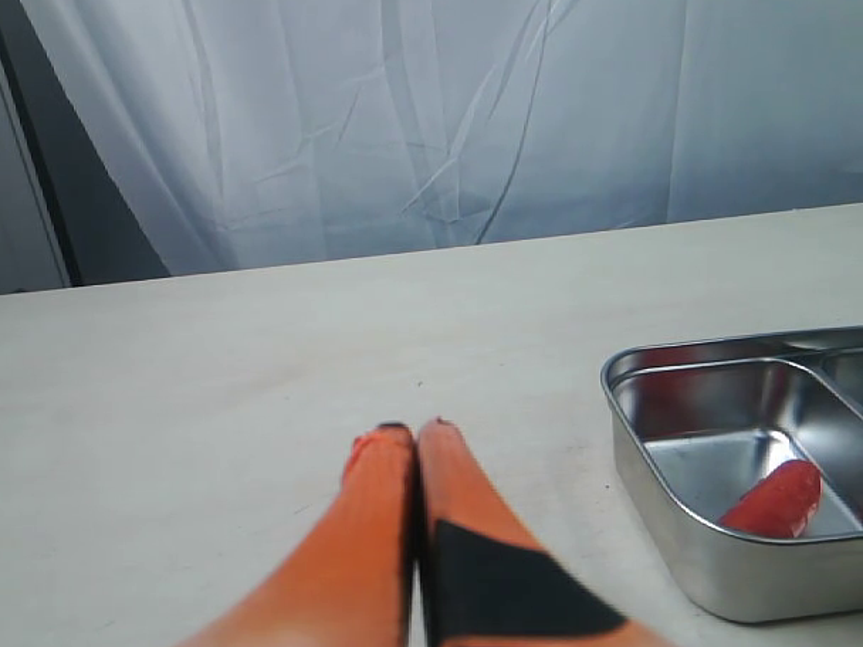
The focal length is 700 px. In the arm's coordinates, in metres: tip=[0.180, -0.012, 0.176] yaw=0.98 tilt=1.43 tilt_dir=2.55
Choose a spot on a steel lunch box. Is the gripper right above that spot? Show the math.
Steel lunch box: at (778, 586)
Where the gripper would land: below the picture
Error right in the picture ≈ 0.152 m
Error up in the picture ≈ 0.111 m
Picture right, in the arm's axes = (cos(yaw), sin(yaw)) = (cos(0.98), sin(0.98)) = (0.557, 0.830)
Picture up, in the arm's axes = (-sin(yaw), cos(yaw)) = (-0.830, 0.557)
Move = error right × picture right + error up × picture up = 0.152 × (0.557, 0.830) + 0.111 × (-0.830, 0.557) = (-0.007, 0.188) m
Target = tip + move = (0.180, -0.012) + (-0.007, 0.188) = (0.173, 0.176) m
Length of the move = √((-0.007)² + 0.188²) = 0.188 m
Lined up (within 0.02 m)? 0.188 ≥ 0.02, so no
